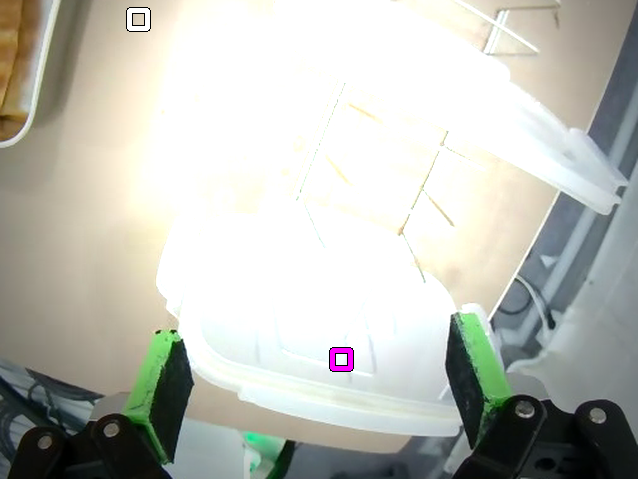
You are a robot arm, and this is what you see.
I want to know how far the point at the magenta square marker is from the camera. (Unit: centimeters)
Looking through the camera, the point at the magenta square marker is about 25.3 centimeters away.
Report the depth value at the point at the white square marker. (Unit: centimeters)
The distance from the camera to the point at the white square marker is 27.4 centimeters.
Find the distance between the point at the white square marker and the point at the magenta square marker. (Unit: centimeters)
As the crow flies, the point at the white square marker to the point at the magenta square marker is 25.8 centimeters.
